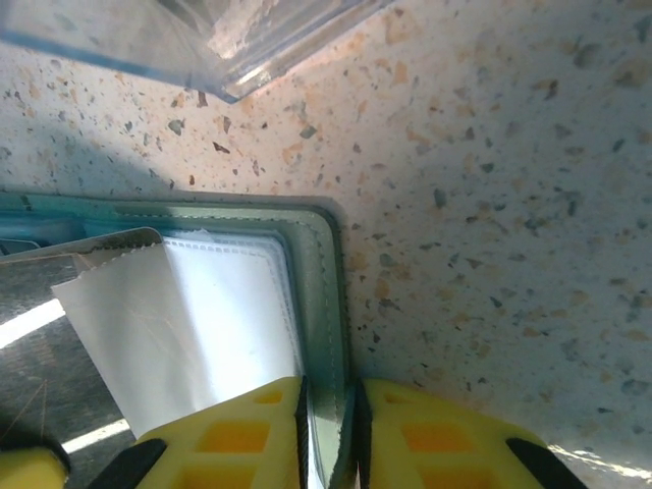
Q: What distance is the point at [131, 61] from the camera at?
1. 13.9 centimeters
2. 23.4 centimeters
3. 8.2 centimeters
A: 3.
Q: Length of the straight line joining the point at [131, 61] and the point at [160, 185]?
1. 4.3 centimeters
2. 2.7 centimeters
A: 2.
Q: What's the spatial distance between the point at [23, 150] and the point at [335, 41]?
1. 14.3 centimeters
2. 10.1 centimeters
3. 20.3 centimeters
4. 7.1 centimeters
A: 2.
